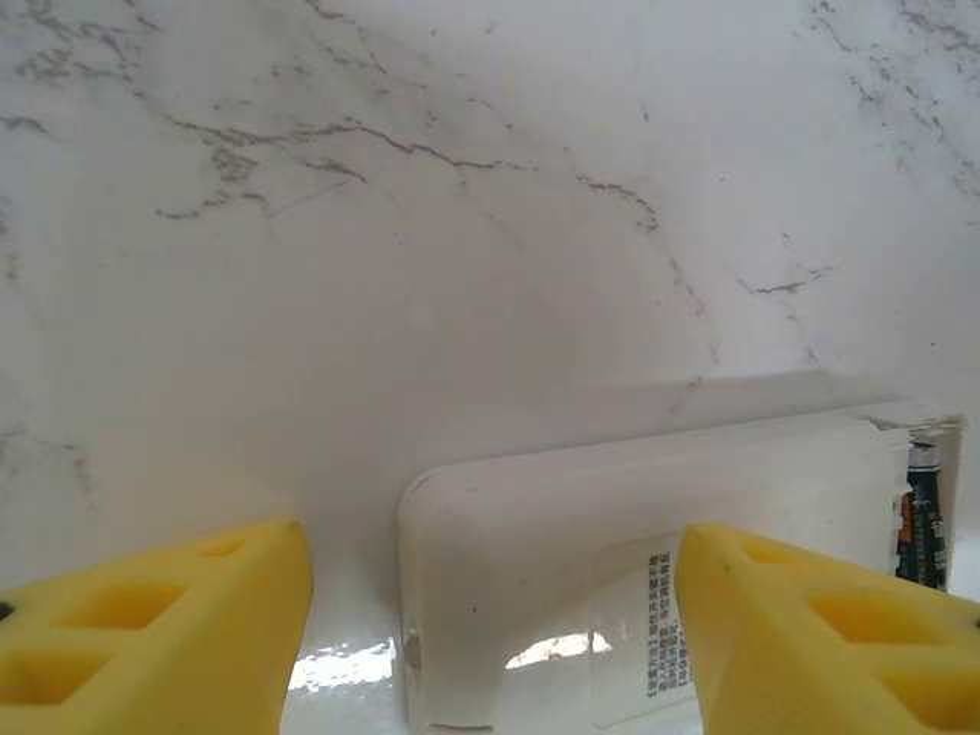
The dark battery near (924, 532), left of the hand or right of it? I'm going with right.
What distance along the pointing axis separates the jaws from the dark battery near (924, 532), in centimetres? Roughly 2.5 cm.
